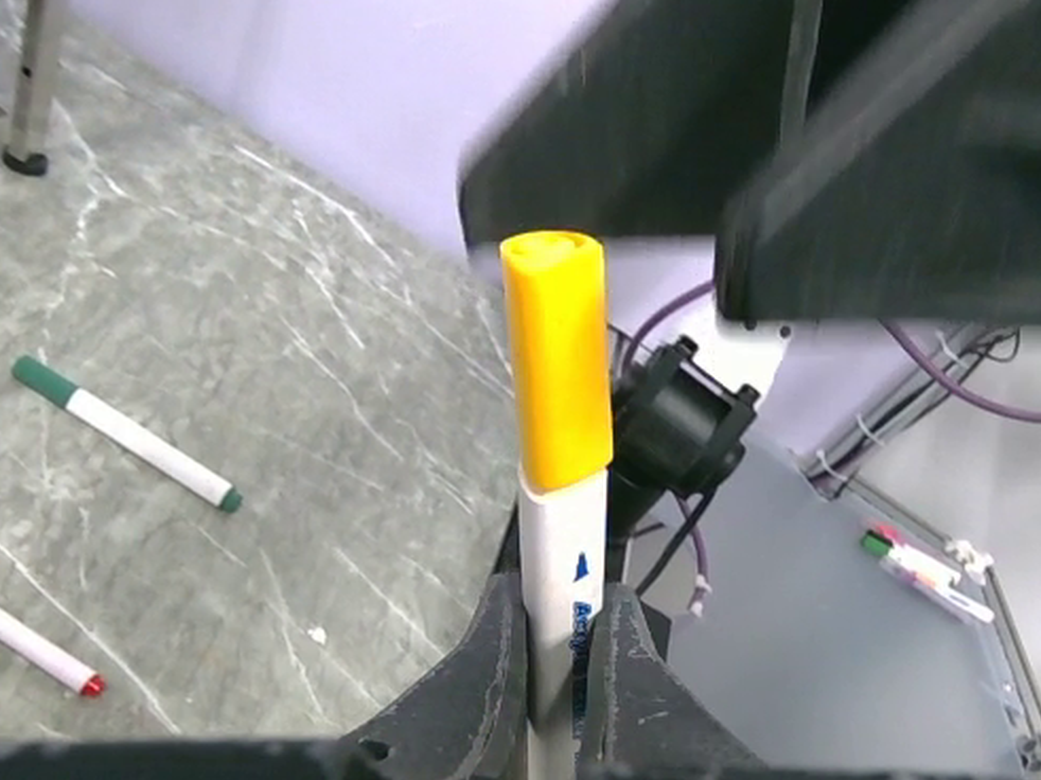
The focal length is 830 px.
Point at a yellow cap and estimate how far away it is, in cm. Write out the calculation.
Pixel: (554, 268)
Edges: (549, 232), (575, 481)
Span in pixels = √((575 - 549)² + (481 - 232)²) = 250 px
True span ≈ 3.1 cm
Depth = focal length × true span / span in pixels = 830 × 3.1 / 250 = 10.3 cm
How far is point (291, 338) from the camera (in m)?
0.54
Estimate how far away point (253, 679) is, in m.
0.37
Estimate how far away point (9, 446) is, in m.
0.38
